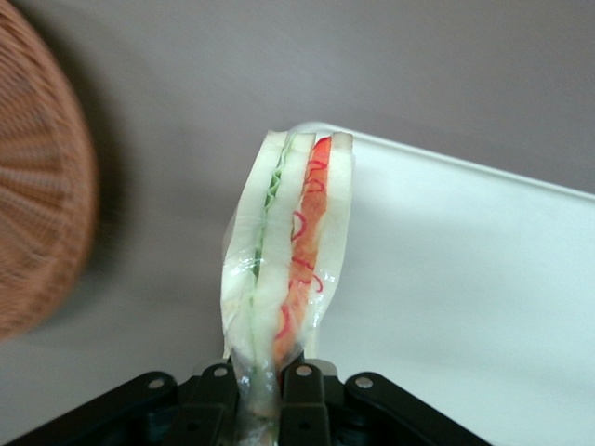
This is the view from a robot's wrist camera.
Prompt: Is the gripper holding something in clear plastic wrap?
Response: Yes, it is.

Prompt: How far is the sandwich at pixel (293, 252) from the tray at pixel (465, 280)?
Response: approximately 21.7 centimeters

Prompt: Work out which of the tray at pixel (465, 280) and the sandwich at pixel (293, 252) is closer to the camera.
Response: the sandwich

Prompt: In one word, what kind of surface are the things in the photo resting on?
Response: Table

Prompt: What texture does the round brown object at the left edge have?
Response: A woven wicker texture

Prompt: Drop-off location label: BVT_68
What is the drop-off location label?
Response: BVT_68

